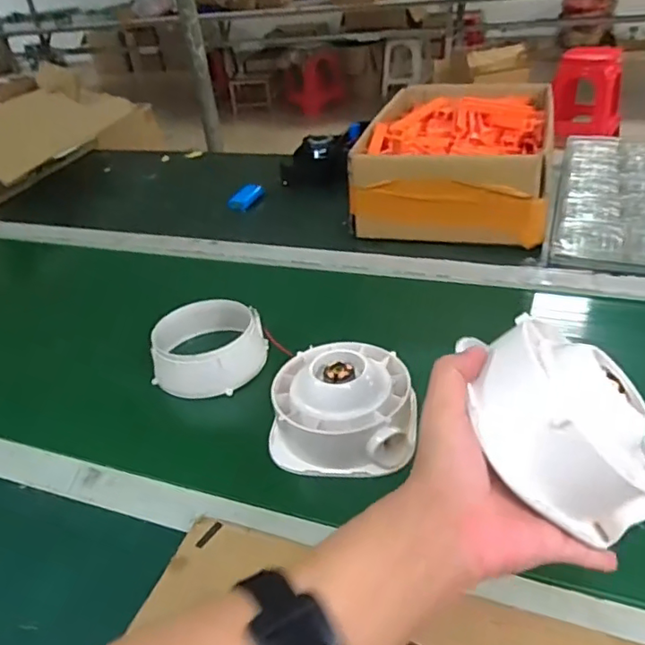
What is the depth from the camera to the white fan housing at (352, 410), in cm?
54.6
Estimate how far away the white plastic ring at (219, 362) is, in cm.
65.3
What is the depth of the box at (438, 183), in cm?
93.8
